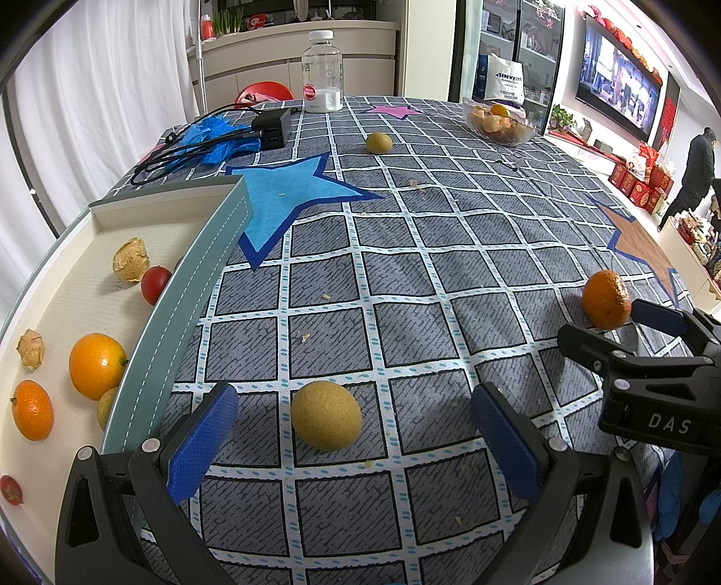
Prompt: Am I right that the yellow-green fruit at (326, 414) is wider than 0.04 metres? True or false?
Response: False

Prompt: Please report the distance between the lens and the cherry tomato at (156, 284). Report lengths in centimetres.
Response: 12.3

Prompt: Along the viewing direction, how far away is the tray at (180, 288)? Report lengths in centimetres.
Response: 11.4

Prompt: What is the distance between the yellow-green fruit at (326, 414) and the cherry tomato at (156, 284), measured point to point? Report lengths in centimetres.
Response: 11.6

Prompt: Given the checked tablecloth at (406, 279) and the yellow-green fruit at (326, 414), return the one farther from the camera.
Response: checked tablecloth

